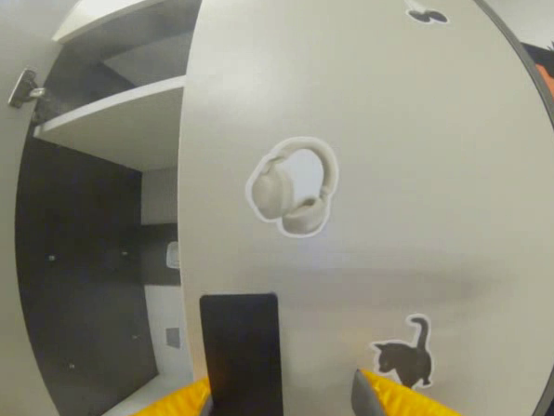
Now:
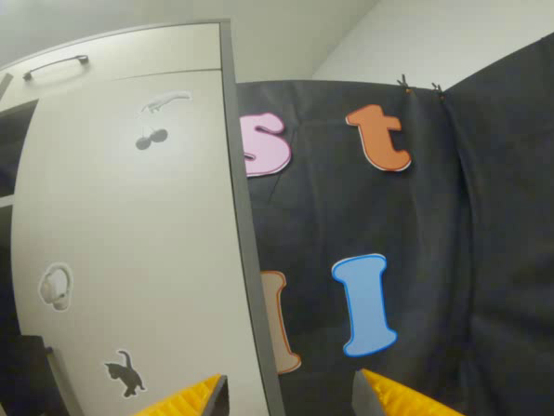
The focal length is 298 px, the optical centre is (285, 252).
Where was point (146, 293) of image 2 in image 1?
[461, 210]
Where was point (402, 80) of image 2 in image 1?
[553, 47]
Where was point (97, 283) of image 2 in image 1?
[381, 184]
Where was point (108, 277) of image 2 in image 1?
[401, 177]
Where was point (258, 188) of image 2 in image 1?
hidden
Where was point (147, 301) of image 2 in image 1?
[461, 222]
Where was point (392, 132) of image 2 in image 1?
out of view
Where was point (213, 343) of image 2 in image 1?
[527, 295]
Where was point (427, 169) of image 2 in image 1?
out of view
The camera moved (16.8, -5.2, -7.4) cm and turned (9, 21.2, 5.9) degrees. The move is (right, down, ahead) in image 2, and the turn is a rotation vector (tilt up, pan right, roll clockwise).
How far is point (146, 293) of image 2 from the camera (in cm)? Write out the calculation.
In image 1: (461, 210)
Lens distortion: too large to triangulate
Estimated depth ≈ 25.5 cm
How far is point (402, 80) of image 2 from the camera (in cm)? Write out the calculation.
In image 1: (553, 47)
Lens distortion: too large to triangulate
Estimated depth ≈ 104.5 cm
